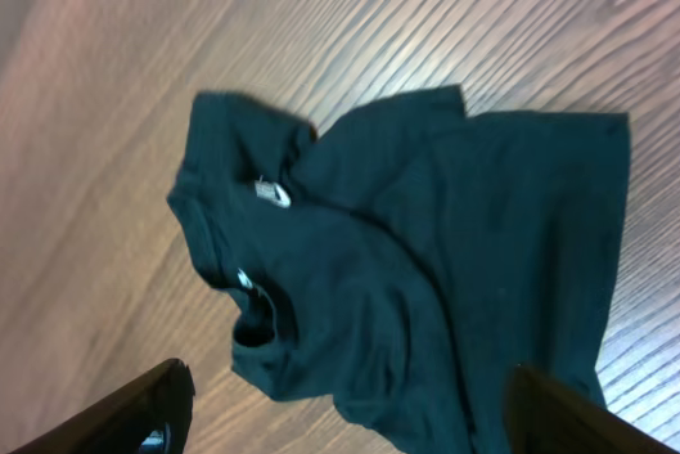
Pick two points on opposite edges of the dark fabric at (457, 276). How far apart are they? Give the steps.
Physical size ≈ 33.3 cm
Opposite edges: (189, 246), (610, 294)
Apparent size = sqrt((610 - 189)^2 + (294 - 246)^2) = 424 px
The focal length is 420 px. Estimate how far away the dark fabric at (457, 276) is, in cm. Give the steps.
Distance from the camera = focal length * physical size / apparent size = 420 * 33.3 / 424 = 33.0 cm
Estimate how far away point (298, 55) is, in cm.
32.2
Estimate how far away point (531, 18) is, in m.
0.27
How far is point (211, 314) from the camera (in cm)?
38.3
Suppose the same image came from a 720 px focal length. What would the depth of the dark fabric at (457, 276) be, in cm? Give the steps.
Distance from the camera = focal length * physical size / apparent size = 720 * 33.3 / 424 = 56.5 cm
